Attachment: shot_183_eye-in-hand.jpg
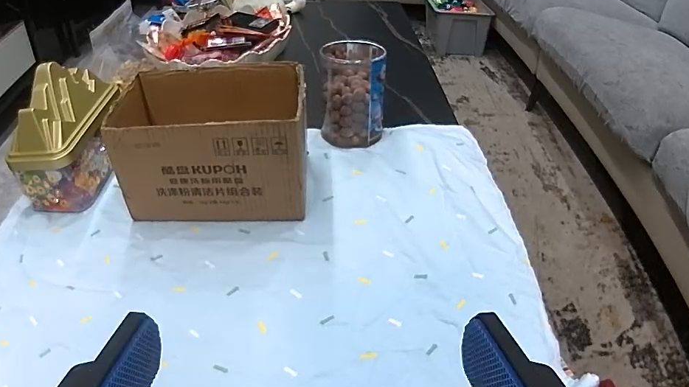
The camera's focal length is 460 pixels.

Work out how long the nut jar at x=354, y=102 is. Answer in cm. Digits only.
17.0

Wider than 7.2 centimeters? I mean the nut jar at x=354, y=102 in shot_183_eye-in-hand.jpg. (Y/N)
Y

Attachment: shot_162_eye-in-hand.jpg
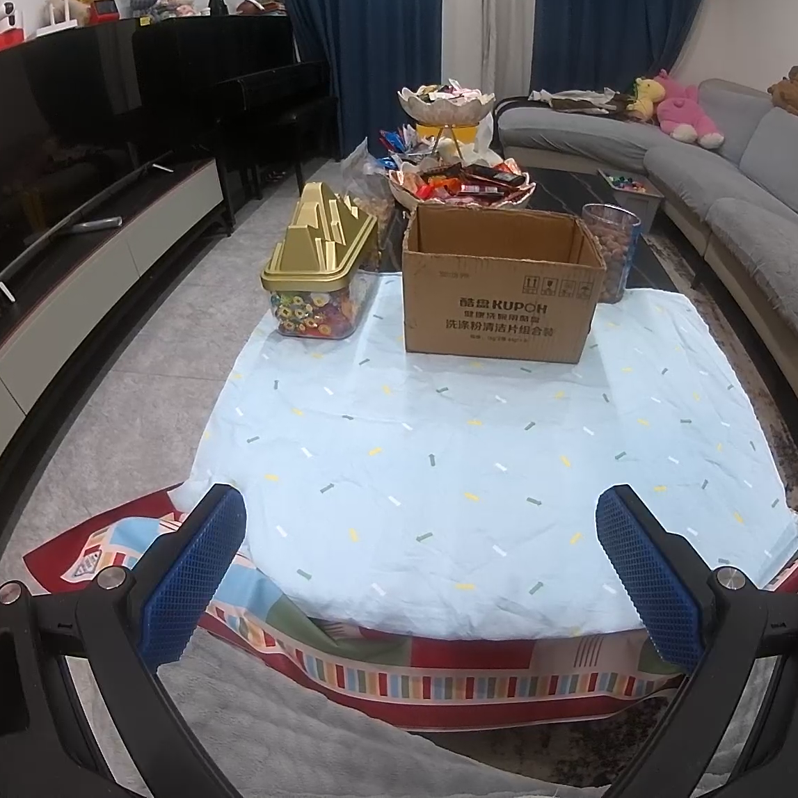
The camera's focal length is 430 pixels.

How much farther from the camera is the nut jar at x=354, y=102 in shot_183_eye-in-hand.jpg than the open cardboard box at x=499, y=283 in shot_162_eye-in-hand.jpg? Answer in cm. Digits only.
17.2

